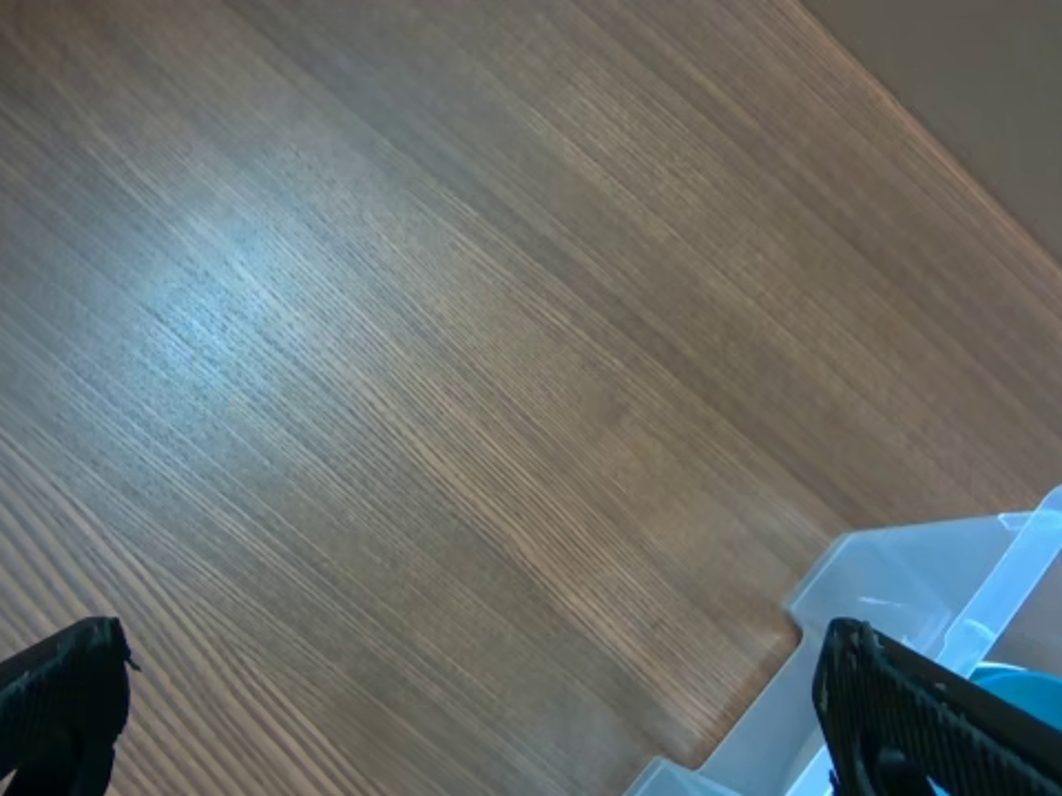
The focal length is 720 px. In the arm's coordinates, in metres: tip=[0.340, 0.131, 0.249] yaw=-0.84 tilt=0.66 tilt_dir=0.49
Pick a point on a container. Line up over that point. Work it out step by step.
Container: pixel (1018, 598)
Where the gripper would land: (375, 564)
Offset right in the image ≈ 0.223 m
Offset up in the image ≈ -0.005 m
Image right, in the arm's axes = (cos(yaw), sin(yaw)) = (cos(-0.84), sin(-0.84)) = (0.667, -0.745)
Image up, in the arm's axes = (-sin(yaw), cos(yaw)) = (0.745, 0.667)
Move = offset right × image right + offset up × image up = 0.223 × (0.667, -0.745) + (-0.005) × (0.745, 0.667) = (0.145, -0.169) m
New position = tip + move = (0.340, 0.131) + (0.145, -0.169) = (0.485, -0.038) m
Distance to move = √(0.145² + (-0.169)²) = 0.223 m
Lined up before moving (within 0.02 m)? 0.223 ≥ 0.02, so no
